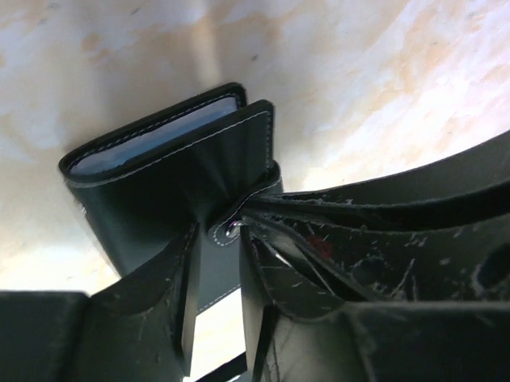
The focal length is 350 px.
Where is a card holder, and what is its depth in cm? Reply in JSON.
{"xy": [176, 168], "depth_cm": 12.7}
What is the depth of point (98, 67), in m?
0.107
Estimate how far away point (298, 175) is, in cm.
18.4
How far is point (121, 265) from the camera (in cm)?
14.3
